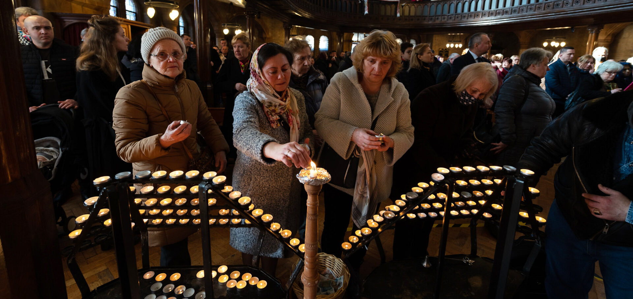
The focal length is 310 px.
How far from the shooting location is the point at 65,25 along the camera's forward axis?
6.51m

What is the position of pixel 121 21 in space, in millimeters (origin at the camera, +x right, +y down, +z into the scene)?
(-4424, -2902, 7066)

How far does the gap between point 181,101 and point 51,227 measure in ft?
2.85

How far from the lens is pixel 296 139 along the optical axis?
180 centimetres

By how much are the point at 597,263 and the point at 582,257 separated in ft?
6.85

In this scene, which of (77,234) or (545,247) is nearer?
(77,234)

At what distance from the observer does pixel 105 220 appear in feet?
3.70

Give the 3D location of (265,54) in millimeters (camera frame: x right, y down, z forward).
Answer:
(-258, -484, 1588)

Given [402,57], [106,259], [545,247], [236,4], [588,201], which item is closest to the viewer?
[588,201]

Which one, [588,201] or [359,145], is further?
[359,145]

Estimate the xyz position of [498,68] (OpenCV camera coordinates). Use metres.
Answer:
(3.33, -1.48, 5.69)

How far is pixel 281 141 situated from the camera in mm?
1746

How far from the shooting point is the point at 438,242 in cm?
301

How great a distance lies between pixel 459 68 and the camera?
3.94 m

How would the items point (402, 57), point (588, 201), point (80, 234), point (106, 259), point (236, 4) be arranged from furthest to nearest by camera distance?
point (236, 4), point (402, 57), point (106, 259), point (588, 201), point (80, 234)

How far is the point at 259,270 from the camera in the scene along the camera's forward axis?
1498mm

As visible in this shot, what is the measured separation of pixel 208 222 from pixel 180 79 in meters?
1.07

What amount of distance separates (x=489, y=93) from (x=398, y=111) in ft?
2.42

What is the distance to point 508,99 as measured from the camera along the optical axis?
2938 millimetres

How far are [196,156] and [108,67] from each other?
1157 millimetres

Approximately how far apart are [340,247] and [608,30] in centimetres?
2136

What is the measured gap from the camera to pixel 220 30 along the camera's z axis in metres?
13.9

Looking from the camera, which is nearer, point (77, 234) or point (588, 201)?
point (77, 234)
